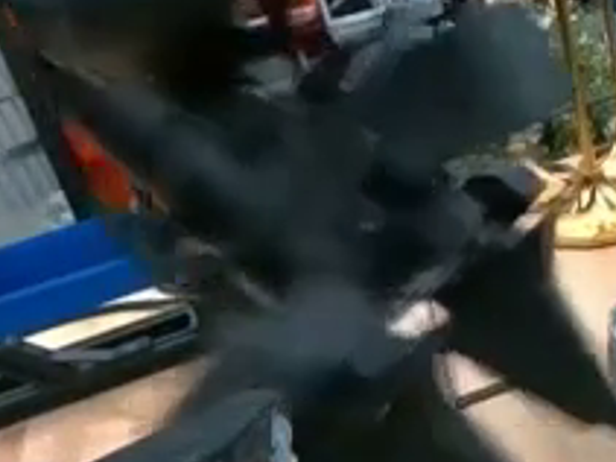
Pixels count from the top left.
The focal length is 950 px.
estimated depth of the surface at (65, 185): 2985 millimetres
Euclidean the surface at (430, 378)–the surface at (162, 314): 685 millimetres
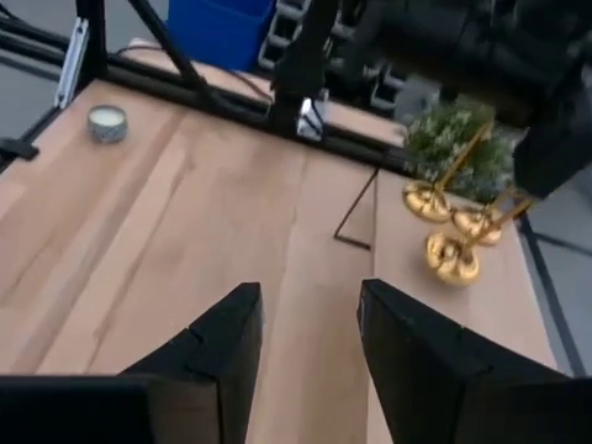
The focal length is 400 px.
estimated depth of the surface at (422, 370): 71 millimetres
Euclidean the surface at (368, 90)–the surface at (127, 320): 2350 millimetres
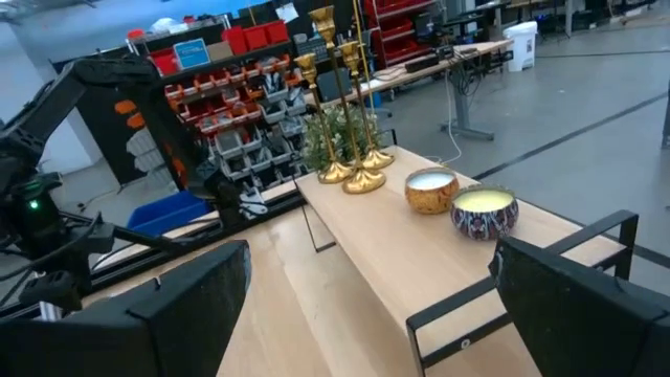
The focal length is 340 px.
estimated depth of the surface at (391, 355): 414 millimetres
Euclidean the surface at (391, 355)–the surface at (624, 44): 6202 millimetres
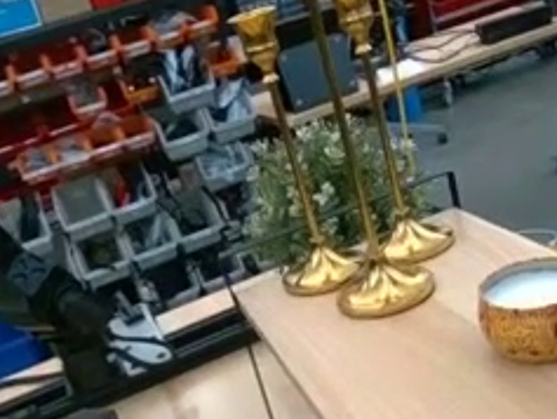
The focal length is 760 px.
estimated depth of the surface at (88, 300): 780 millimetres
Euclidean the surface at (466, 328)–the surface at (447, 351): 27 millimetres
